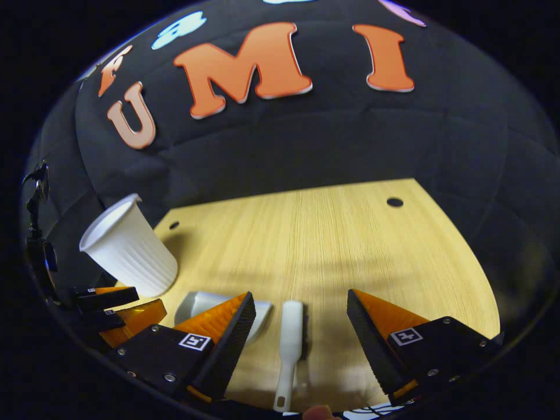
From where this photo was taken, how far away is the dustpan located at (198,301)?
335 millimetres

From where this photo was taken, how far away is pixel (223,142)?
560 millimetres

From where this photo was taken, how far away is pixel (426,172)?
523 millimetres

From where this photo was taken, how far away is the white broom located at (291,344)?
204 millimetres

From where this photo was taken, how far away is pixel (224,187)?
708 millimetres

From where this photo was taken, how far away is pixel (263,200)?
691 millimetres

